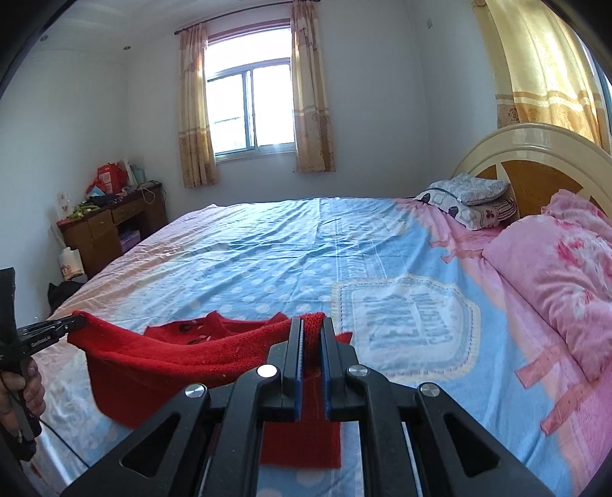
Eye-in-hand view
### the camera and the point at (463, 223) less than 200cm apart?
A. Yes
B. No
A.

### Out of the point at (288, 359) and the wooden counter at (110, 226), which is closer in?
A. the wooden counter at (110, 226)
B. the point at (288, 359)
B.

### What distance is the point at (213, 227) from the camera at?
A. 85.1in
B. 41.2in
B.

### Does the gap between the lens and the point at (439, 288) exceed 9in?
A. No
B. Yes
B.

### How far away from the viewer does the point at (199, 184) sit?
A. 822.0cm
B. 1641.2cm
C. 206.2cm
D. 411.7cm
C.

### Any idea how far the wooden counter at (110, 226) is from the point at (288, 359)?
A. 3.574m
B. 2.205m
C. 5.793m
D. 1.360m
B.

